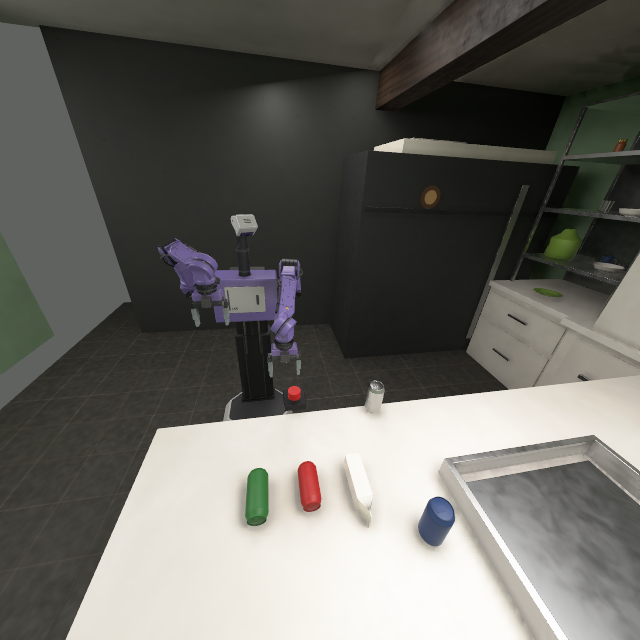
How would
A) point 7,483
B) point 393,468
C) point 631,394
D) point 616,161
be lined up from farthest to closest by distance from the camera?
point 616,161 > point 7,483 > point 631,394 > point 393,468

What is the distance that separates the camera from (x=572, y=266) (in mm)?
2175

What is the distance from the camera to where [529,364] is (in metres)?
2.310

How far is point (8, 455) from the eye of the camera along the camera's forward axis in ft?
5.700

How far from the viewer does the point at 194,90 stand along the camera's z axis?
2.191m

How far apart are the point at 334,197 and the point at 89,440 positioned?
3.016 metres

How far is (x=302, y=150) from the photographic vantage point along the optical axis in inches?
99.79

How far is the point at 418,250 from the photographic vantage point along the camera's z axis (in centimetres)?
240.0

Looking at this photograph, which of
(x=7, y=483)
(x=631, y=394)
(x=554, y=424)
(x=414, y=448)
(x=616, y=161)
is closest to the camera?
(x=414, y=448)

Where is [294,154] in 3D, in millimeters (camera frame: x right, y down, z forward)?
(-253, -1639, 2539)

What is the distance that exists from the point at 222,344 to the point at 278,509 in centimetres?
249.7

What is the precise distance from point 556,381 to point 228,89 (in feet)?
12.034

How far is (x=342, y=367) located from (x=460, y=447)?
1.812m

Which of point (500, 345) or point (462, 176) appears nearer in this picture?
point (462, 176)

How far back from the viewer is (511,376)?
2.492 m

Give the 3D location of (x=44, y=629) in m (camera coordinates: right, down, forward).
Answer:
(-1.172, 1.317, 1.091)

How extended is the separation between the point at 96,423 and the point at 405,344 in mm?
2913

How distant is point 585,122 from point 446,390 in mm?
3032

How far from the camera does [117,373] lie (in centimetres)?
248.8

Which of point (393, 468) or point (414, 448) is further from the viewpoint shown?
point (414, 448)

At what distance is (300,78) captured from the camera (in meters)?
2.276

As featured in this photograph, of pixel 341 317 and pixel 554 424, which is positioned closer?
pixel 554 424

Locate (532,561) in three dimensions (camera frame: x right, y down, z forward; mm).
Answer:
(533, 606, 643)
